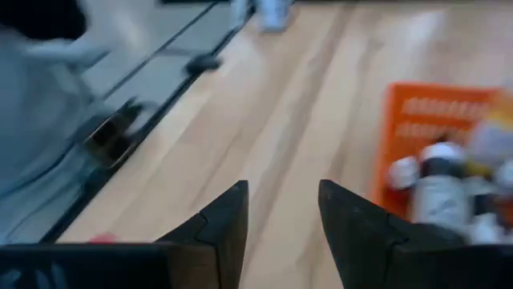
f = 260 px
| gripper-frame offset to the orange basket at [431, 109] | 13.8 cm to the right, then 0.8 cm up, then 12.1 cm forward |
